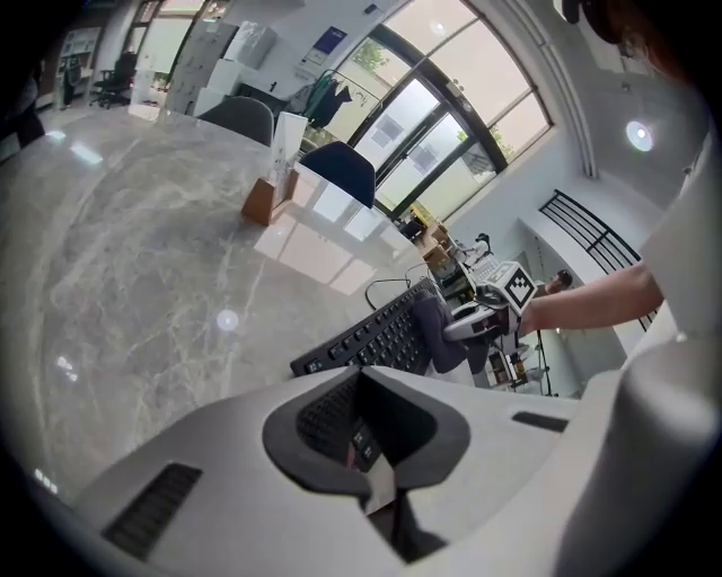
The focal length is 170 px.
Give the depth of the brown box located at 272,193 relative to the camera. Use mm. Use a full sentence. Along the camera's viewing axis, the brown box located at 272,193 is 186 mm out.
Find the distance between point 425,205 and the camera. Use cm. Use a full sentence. Point 425,205 lies at roughly 326.7 cm from the camera.
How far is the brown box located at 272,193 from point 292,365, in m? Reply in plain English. Straight-line distance, the brown box located at 272,193 to point 292,365: 0.199 m.
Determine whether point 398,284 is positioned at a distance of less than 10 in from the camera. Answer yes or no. No.
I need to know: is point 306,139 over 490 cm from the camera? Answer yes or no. No.
